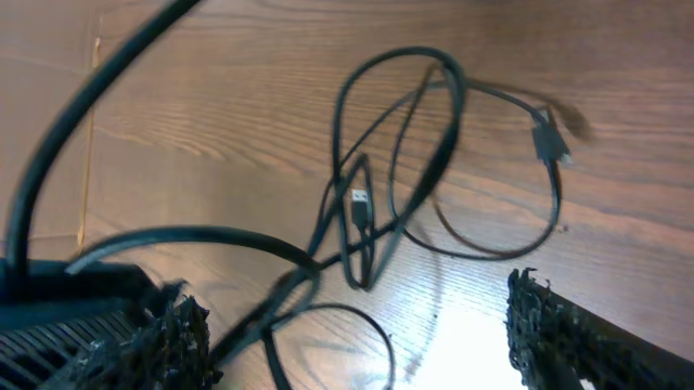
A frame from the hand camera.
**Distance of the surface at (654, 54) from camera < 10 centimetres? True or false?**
false

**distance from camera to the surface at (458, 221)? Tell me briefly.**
The camera is 33.4 centimetres from the surface at (458, 221).

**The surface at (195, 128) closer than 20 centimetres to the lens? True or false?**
false

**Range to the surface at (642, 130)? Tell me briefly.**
Roughly 25.6 centimetres.

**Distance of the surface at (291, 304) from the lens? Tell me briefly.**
Estimated at 45.7 centimetres.

